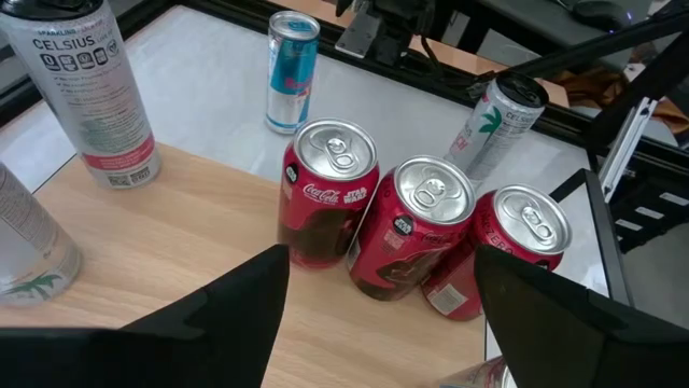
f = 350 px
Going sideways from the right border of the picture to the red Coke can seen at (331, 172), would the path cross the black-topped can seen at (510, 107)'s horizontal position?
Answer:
yes
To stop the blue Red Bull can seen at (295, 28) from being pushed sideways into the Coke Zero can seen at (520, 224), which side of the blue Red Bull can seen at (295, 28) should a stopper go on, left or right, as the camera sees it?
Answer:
right
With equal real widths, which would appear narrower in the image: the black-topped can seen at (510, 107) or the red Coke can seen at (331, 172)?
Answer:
the black-topped can
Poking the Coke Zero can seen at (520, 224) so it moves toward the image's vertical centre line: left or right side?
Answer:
right
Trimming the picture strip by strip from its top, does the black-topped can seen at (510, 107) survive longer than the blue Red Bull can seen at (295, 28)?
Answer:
yes
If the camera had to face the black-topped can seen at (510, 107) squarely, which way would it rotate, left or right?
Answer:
right
